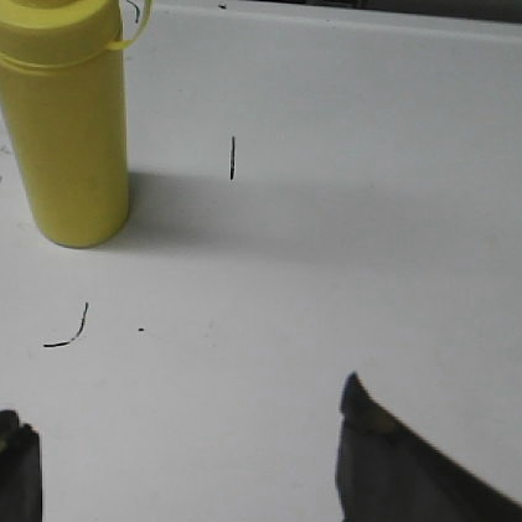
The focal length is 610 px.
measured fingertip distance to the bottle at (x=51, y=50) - 8 inches
